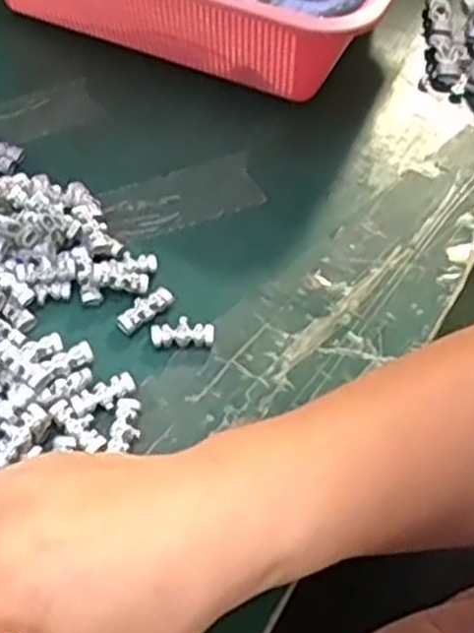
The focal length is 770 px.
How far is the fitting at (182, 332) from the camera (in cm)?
37.4
